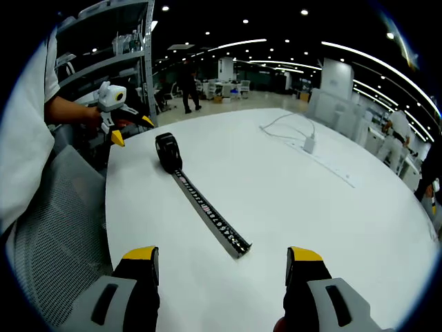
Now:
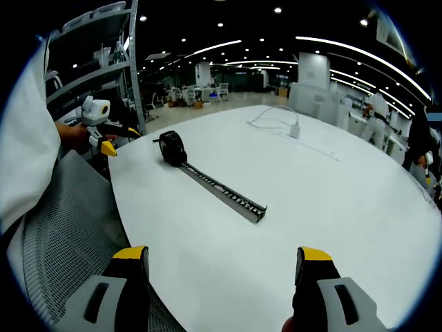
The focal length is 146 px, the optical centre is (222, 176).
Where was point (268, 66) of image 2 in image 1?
[292, 68]
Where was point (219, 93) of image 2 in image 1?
[240, 90]
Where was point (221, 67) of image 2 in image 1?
[244, 64]
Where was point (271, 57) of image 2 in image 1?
[296, 59]
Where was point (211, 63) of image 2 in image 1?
[235, 59]
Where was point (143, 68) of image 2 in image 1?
[166, 57]
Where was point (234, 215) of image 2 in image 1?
[216, 242]
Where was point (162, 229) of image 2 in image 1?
[140, 242]
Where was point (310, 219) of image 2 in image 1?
hidden
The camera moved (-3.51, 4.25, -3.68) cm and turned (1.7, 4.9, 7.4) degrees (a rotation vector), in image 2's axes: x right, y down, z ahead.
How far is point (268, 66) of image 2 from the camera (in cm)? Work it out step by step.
Same point in image 1: (292, 68)
Lens distortion: too large to triangulate
Estimated depth ≈ 412.1 cm
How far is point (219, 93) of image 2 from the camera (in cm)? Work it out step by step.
Same point in image 1: (240, 90)
Lens distortion: too large to triangulate
Estimated depth ≈ 388.0 cm
